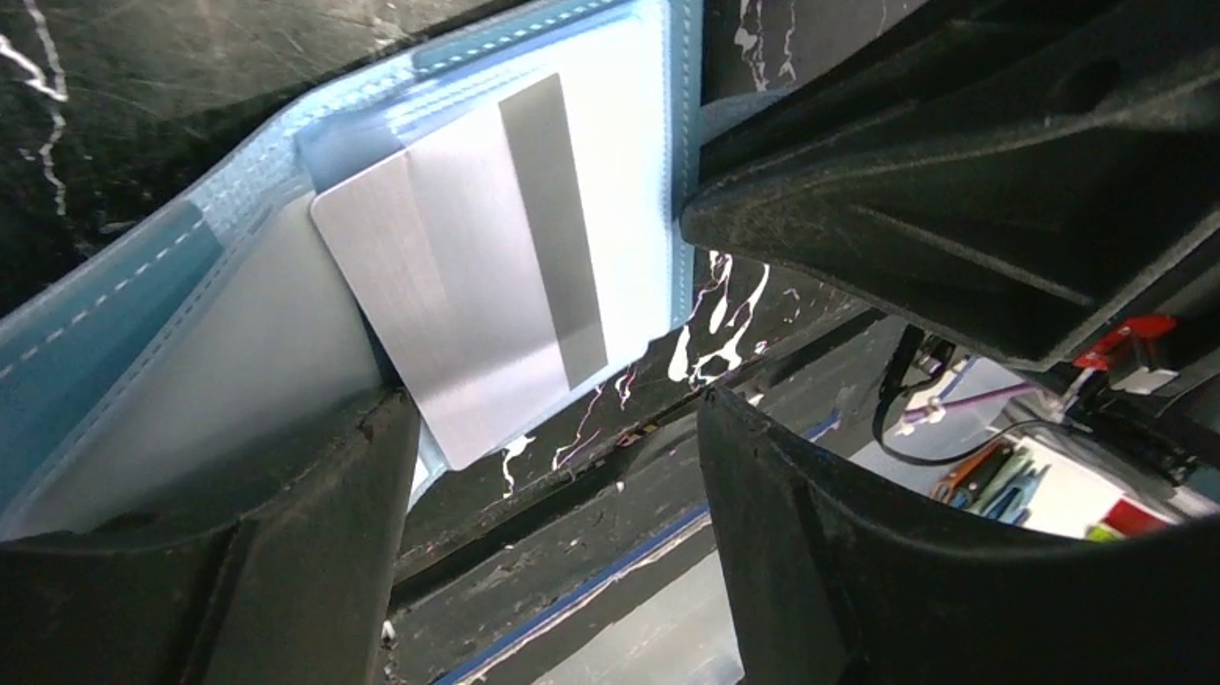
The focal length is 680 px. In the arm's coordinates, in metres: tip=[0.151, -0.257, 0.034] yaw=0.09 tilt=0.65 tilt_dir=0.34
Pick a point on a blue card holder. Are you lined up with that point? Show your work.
Blue card holder: at (193, 344)
Spot straight below the gripper: (524, 363)
Offset right in the picture: about -0.060 m
Offset up in the picture: about 0.041 m
Picture right, in the arm's axes = (cos(yaw), sin(yaw)) = (cos(0.09), sin(0.09)) = (0.996, 0.090)
Picture up, in the arm's axes = (-sin(yaw), cos(yaw)) = (-0.090, 0.996)
Move = offset right * picture right + offset up * picture up = -0.060 * (0.996, 0.090) + 0.041 * (-0.090, 0.996) = (-0.063, 0.035) m
New position = tip + move = (0.151, -0.257) + (-0.063, 0.035) = (0.088, -0.222) m
Length of the move = sqrt((-0.063)^2 + 0.035^2) = 0.072 m
Lined up (within 0.02 m)? 0.072 >= 0.02, so no
